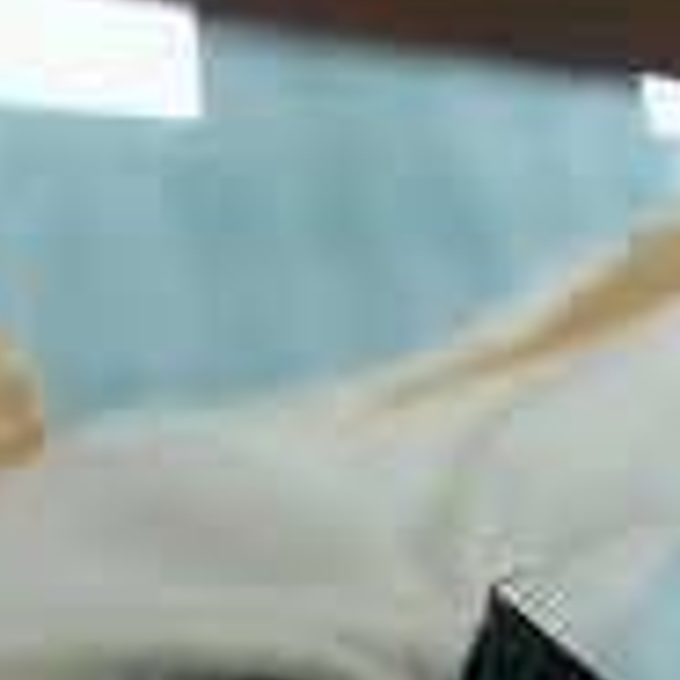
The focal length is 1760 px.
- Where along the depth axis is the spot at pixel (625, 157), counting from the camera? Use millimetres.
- approx. 940 mm
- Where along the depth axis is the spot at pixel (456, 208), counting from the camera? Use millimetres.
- approx. 828 mm
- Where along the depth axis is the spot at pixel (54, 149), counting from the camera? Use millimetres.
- approx. 677 mm
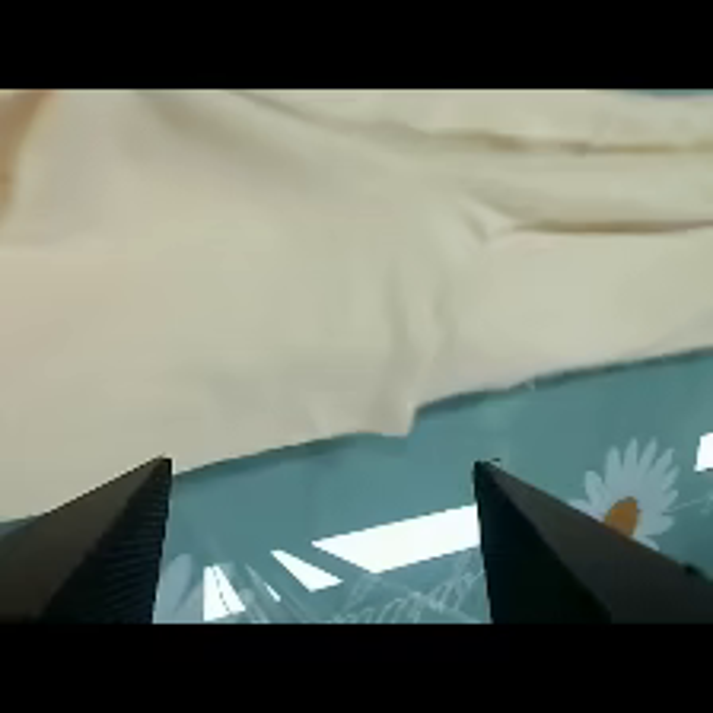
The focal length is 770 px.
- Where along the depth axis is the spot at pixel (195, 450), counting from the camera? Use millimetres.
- approx. 307 mm
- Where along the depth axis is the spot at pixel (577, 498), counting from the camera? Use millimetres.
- approx. 456 mm
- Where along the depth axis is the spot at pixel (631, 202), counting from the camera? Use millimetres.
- approx. 411 mm
